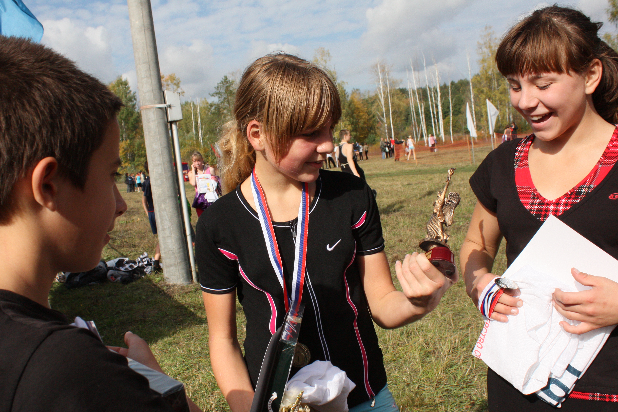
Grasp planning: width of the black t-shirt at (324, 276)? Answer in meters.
0.351 m

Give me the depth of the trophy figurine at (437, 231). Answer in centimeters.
91.8 cm

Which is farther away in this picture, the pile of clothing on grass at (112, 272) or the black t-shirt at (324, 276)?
the pile of clothing on grass

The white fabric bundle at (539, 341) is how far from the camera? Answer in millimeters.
1010 mm

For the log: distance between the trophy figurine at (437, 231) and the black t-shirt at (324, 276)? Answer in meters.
0.249 m

